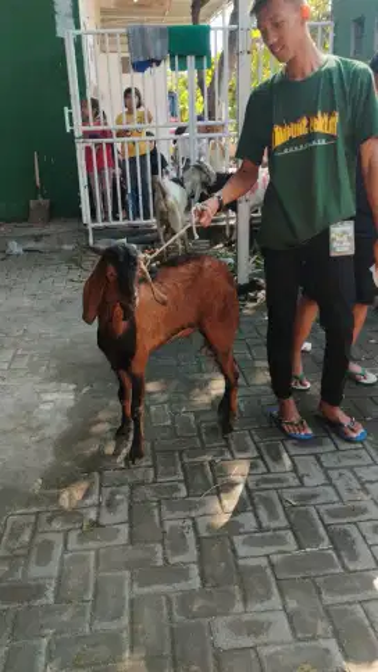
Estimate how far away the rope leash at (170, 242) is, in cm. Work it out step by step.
Edge pixels: (144, 266), (195, 218)
Physical size ≈ 36.7 cm
Apparent size = √((195 - 144)² + (266 - 218)²) = 70 px
Focal length ≈ 580 px
Distance = focal length · physical size / apparent size = 580 · 36.7 / 70 = 304.1 cm
